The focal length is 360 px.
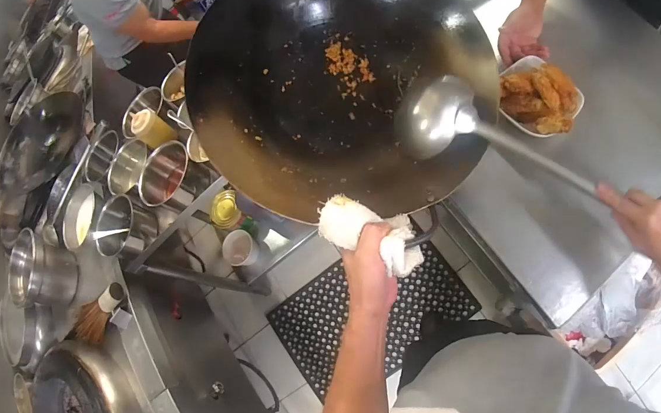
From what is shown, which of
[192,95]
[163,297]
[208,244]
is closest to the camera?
[192,95]

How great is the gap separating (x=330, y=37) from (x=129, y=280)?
29.57 inches

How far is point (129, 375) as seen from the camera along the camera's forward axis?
2.661 feet

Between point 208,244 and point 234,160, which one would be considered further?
point 208,244

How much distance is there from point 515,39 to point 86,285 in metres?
1.237

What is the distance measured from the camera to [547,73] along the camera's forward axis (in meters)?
0.485

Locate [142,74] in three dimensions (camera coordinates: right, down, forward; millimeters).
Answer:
(-692, -468, 1105)

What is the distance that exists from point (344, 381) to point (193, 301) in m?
0.833

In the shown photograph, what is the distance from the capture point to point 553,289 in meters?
0.472

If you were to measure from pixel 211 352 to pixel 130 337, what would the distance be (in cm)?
30.0

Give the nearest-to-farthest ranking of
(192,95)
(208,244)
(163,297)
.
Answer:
(192,95)
(163,297)
(208,244)

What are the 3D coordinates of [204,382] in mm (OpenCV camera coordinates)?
(-355, 454, 838)

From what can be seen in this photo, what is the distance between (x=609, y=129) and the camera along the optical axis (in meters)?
0.500

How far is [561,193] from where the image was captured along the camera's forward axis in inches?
19.94

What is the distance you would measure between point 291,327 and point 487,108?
3.900 ft

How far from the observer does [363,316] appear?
39.4cm

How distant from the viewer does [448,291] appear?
125.3cm

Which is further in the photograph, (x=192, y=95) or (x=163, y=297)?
(x=163, y=297)

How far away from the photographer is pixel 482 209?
54.6 centimetres

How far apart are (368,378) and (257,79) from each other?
449 millimetres

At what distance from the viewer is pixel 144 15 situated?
88.2 centimetres

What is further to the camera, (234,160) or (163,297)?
(163,297)

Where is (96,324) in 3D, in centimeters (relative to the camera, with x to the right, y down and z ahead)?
(-68.2, 31.2, 82.7)
